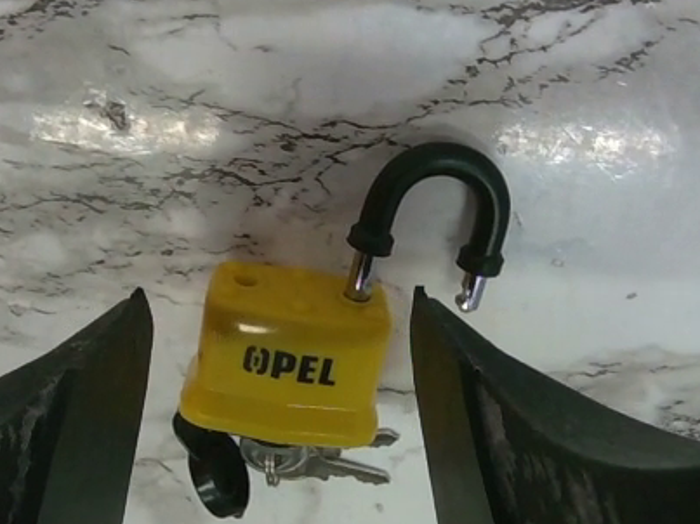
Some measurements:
which is nearer, the point at <440, 349> or the point at <400, 103>
The point at <440, 349>.

In terms of depth, which comes first from the camera: the point at <42, 439> or the point at <412, 342>?
The point at <42, 439>.

Does the point at <250, 120> lie beyond 40 cm of the camera?
Nope.

how far away is the point at <475, 382> from the camera in this shot
Use cm. No need to be exact.
10 cm.

At what distance from the camera does the point at <499, 427> appear? Use cm. No need to be exact.
8 cm.

